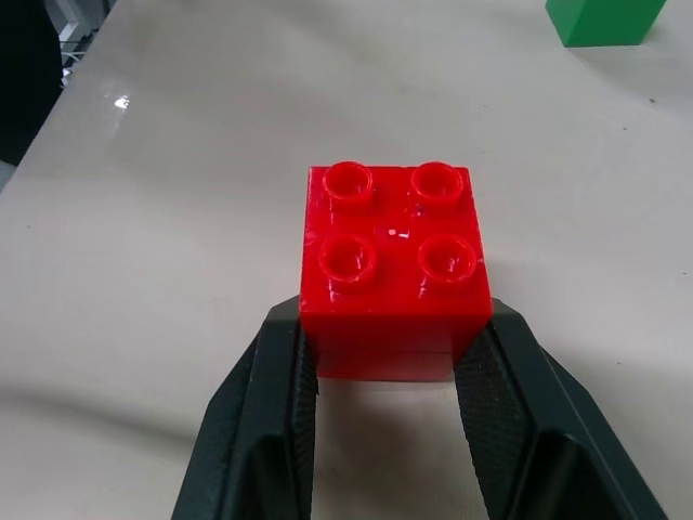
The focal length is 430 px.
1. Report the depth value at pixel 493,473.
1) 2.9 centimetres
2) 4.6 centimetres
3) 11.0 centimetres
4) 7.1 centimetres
4
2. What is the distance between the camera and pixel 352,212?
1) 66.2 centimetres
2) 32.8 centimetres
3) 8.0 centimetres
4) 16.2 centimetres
3
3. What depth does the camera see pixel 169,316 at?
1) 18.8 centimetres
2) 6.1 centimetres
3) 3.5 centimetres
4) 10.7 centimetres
4
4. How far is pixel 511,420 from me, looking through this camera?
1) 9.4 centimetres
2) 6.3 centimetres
2
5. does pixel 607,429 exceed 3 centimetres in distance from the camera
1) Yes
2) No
1
